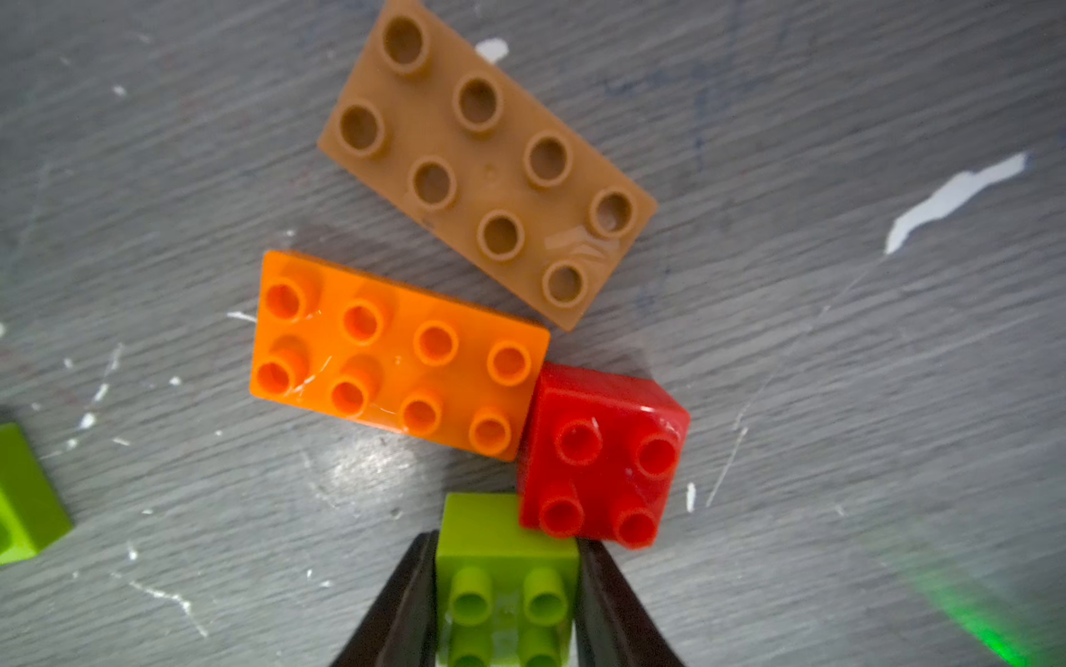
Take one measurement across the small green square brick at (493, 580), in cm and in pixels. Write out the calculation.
Real size ≈ 3.1 cm
Edges: (436, 580), (579, 580)
Size in pixels = 579 - 436 = 143 px
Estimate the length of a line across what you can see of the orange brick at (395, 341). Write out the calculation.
Real size ≈ 3.0 cm
Edges: (374, 426), (410, 287)
Size in pixels = √((410 - 374)² + (426 - 287)²) = 144 px
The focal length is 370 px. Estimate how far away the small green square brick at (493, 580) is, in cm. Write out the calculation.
Depth = focal length · real size / size in pixels = 370 · 3.1 / 143 = 8.0 cm
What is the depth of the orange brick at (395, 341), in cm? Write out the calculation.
Depth = focal length · real size / size in pixels = 370 · 3.0 / 144 = 7.7 cm
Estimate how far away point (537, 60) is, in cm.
7.6
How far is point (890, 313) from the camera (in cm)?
8.9
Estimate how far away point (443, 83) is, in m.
0.068
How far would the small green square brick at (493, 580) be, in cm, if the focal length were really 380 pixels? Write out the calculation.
Depth = focal length · real size / size in pixels = 380 · 3.1 / 143 = 8.2 cm
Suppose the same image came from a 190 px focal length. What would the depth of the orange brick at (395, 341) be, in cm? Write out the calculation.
Depth = focal length · real size / size in pixels = 190 · 3.0 / 144 = 4.0 cm
